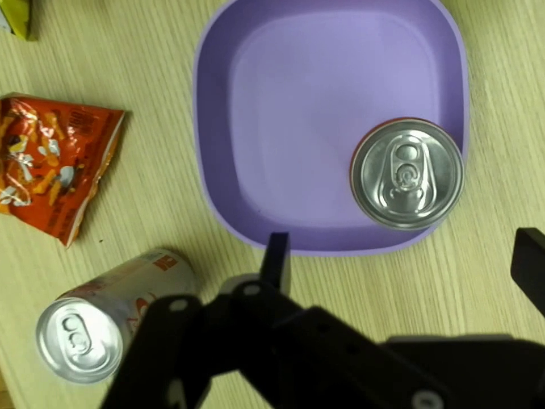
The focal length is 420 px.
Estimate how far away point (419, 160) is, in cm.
19.5
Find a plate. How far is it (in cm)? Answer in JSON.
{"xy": [321, 86], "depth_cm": 30.6}
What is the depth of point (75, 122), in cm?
30.0
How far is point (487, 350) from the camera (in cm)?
9.5
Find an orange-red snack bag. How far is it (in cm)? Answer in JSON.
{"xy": [65, 164], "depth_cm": 30.3}
